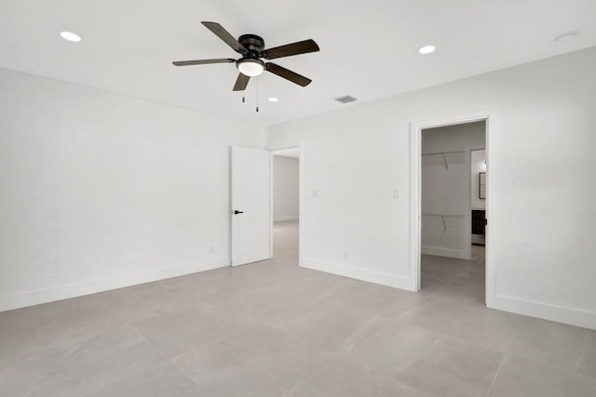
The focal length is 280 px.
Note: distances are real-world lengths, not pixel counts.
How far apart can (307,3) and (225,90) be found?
1936mm

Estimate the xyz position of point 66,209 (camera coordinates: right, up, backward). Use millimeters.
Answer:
(-2807, -135, -3421)

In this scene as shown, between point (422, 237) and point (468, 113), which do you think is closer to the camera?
point (468, 113)

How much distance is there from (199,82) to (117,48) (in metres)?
0.92

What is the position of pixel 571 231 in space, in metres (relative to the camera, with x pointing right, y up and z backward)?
(2.66, -0.32, -2.72)

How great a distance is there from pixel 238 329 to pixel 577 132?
374 centimetres

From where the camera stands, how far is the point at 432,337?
2.48 metres

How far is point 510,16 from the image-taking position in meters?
2.15

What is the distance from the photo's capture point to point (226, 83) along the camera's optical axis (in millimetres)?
3453

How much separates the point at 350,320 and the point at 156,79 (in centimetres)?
347

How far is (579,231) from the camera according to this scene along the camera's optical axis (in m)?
2.69

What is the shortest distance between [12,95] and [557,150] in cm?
575

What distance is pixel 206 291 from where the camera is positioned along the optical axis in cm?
369

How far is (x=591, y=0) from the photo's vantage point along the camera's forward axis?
6.48ft

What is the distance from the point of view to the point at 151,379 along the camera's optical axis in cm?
194

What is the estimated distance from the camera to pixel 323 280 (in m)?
4.16

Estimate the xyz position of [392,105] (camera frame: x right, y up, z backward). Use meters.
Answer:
(1.31, 1.28, -3.89)

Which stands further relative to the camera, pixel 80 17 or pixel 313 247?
pixel 313 247

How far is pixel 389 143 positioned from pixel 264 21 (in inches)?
93.6

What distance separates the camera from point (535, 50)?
266 cm

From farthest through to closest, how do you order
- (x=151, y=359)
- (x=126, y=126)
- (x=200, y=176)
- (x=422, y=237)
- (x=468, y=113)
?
(x=422, y=237)
(x=200, y=176)
(x=126, y=126)
(x=468, y=113)
(x=151, y=359)

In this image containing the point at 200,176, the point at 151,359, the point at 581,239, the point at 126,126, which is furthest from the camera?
the point at 200,176

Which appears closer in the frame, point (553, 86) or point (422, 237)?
point (553, 86)
